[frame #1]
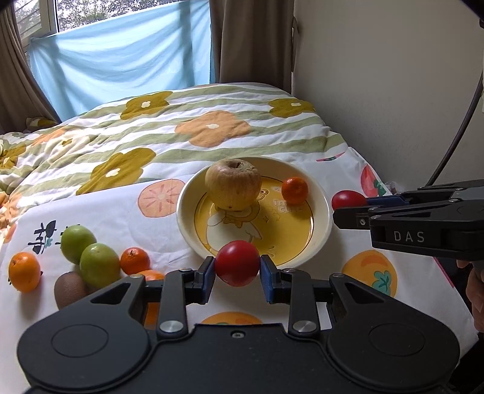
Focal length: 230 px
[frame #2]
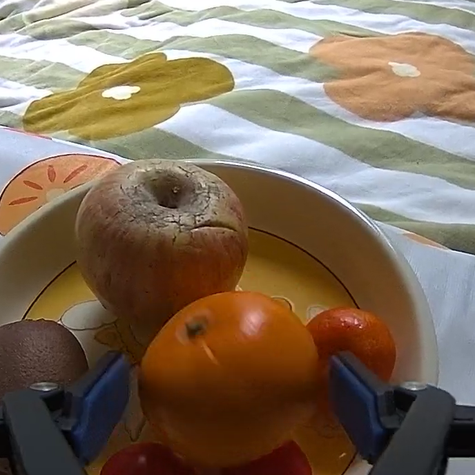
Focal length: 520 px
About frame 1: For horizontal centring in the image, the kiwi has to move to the right.
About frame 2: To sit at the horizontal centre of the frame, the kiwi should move right.
